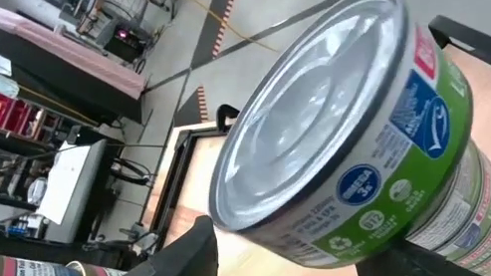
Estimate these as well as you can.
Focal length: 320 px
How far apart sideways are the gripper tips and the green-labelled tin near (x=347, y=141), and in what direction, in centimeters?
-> 1 centimeter right
